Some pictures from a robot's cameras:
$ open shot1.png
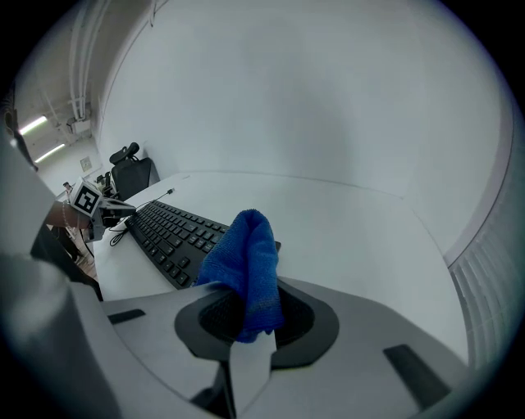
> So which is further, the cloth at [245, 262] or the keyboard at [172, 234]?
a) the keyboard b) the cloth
a)
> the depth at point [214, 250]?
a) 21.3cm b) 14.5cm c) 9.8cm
c)
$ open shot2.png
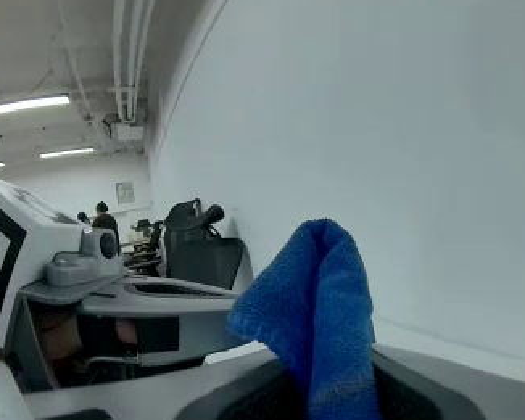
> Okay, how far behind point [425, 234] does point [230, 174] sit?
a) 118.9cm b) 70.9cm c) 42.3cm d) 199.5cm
b)
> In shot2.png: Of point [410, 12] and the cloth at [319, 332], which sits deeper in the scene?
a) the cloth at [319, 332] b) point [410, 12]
b)
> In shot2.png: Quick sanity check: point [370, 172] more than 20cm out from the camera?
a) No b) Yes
b)
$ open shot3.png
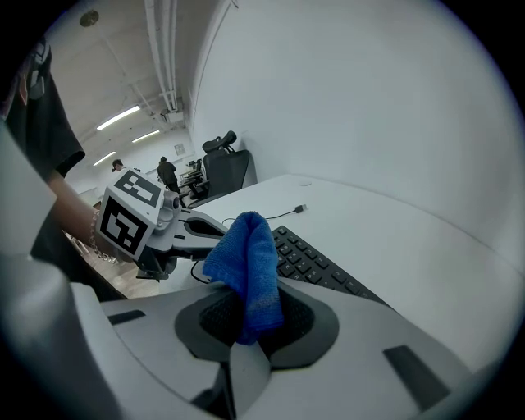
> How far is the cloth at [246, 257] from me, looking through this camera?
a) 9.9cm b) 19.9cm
a)
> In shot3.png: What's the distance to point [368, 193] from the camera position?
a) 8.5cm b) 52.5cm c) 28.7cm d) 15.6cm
c)
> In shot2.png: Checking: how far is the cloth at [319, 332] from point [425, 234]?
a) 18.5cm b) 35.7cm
b)
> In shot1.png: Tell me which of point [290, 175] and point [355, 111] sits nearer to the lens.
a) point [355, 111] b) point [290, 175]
a)
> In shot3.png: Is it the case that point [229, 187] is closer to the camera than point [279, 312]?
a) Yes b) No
b)
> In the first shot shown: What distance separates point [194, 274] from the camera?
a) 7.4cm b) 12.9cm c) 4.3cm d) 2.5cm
b)
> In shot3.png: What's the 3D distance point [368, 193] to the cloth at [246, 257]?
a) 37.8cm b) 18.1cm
a)
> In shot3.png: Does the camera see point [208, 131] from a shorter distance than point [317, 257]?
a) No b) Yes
a)
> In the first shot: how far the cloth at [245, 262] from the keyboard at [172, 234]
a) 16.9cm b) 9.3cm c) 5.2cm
a)
